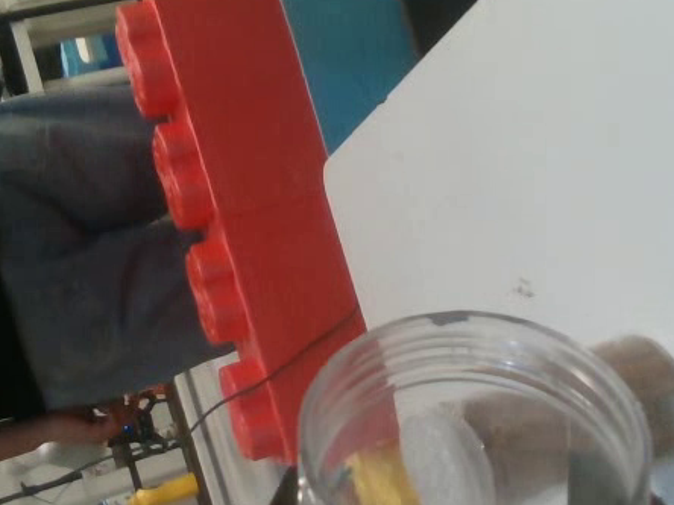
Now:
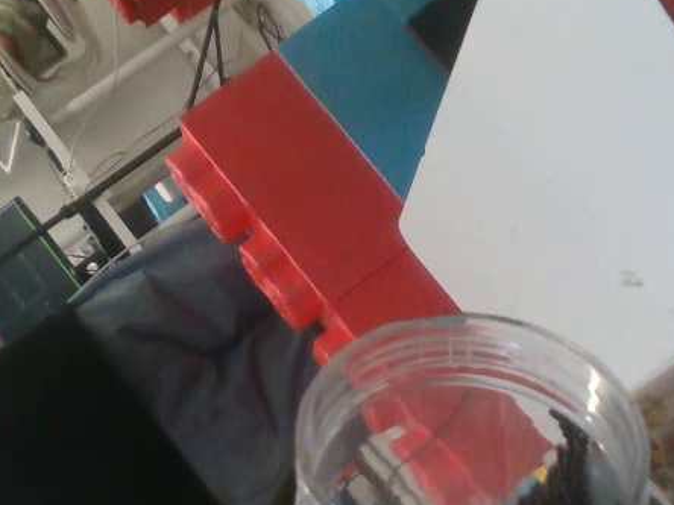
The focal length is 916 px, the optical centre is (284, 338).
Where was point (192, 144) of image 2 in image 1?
[148, 5]
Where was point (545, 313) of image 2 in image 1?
[427, 298]
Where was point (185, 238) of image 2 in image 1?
[103, 96]
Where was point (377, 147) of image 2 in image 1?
[324, 90]
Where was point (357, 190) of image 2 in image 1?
[290, 121]
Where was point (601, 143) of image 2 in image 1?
[558, 155]
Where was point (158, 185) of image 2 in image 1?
[80, 40]
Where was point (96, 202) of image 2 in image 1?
[14, 26]
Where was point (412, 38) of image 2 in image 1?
[398, 3]
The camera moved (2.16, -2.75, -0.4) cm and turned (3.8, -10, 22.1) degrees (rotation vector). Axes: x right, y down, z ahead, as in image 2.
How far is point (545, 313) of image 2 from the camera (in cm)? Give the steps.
Same point in image 1: (427, 298)
Lens distortion: small
Corrected for the turn = (427, 298) rotated by (-3.8, 10, -22.1) degrees = (577, 273)
Disparity in y = 273 - 313 = -40 px
Pixels from centre = 273 - 338 = -65 px
Depth = (focal length · move down - pixels from centre · move ahead) / disparity = (916 · (-2.75) - (-65) · (-0.4)) / (-40) = (-2519 - 26) / (-40) = -2545 / (-40) = 63.6 cm
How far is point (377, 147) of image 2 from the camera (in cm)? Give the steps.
Same point in image 1: (324, 90)
Lens distortion: small
Corrected for the turn = (324, 90) rotated by (-3.8, 10, -22.1) degrees = (395, 123)
Disparity in y = 123 - 147 = -24 px
Pixels from centre = 123 - 338 = -215 px
Depth = (focal length · move down - pixels from centre · move ahead) / disparity = (916 · (-2.75) - (-215) · (-0.4)) / (-24) = (-2519 - 86) / (-24) = -2605 / (-24) = 108.5 cm
